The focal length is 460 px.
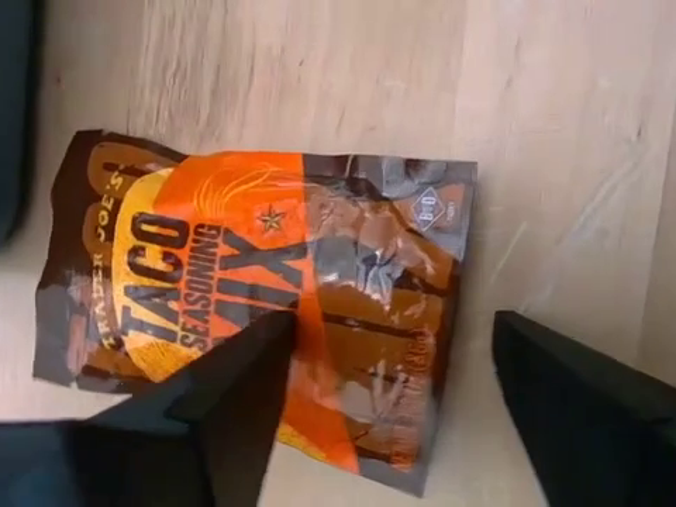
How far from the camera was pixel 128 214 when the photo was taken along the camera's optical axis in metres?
0.12

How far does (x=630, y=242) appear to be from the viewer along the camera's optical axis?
96 millimetres

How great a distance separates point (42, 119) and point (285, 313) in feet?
0.35

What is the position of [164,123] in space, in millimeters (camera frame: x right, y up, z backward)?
(-50, 37, -132)

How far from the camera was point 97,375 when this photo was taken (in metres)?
0.13

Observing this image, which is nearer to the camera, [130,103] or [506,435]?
[506,435]

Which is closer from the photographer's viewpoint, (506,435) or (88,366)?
(506,435)

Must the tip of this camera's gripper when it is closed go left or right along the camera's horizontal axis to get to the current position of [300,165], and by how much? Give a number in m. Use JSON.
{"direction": "left", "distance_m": 0.022}

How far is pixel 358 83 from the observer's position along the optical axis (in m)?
0.11

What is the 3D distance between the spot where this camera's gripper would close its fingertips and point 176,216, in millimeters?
62

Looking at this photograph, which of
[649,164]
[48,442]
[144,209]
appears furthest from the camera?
[144,209]

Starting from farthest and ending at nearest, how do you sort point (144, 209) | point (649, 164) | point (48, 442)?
point (144, 209) > point (649, 164) > point (48, 442)

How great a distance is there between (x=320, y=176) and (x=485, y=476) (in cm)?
8.1

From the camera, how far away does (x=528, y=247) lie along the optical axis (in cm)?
10.3

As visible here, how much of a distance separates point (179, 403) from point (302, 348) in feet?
0.14

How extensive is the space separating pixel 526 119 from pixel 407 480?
8.6 centimetres

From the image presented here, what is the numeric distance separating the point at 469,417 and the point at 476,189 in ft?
0.18

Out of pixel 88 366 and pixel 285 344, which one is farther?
pixel 88 366

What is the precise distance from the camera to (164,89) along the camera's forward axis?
0.13 m

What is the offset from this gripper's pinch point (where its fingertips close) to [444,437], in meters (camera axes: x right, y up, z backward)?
(0.013, -0.025, 0.000)

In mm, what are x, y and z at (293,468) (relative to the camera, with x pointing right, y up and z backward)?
(-12, -58, -122)

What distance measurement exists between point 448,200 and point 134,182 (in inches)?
3.31

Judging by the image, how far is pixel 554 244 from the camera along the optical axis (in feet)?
0.33

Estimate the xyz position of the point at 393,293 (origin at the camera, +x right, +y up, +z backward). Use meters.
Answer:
(0.012, -0.009, -0.097)

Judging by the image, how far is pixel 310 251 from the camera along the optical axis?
10.4cm

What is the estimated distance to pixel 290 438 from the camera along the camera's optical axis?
4.32 inches

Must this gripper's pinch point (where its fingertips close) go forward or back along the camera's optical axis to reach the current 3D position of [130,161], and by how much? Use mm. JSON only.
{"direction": "forward", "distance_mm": 19}
